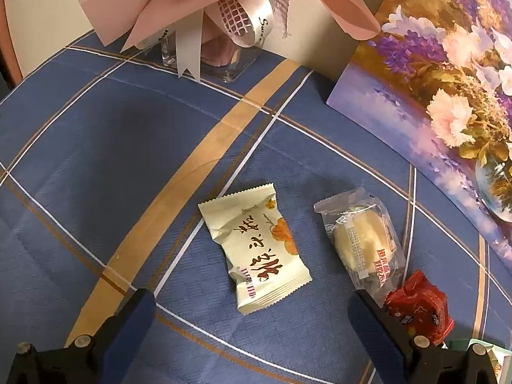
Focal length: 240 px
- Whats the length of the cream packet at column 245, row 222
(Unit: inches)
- 3.5 in.
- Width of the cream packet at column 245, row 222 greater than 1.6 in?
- Yes.
